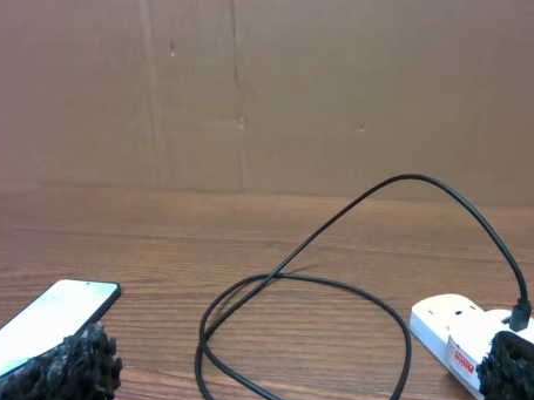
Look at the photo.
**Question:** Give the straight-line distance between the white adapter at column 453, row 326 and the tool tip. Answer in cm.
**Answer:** 23.8 cm

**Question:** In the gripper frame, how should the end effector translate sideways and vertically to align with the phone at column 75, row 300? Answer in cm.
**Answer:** 23.1 cm left, 16.9 cm down

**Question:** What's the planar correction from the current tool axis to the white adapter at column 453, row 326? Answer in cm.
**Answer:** 11.4 cm right, 13.4 cm down

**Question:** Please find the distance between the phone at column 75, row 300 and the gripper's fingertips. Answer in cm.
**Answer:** 36.9 cm

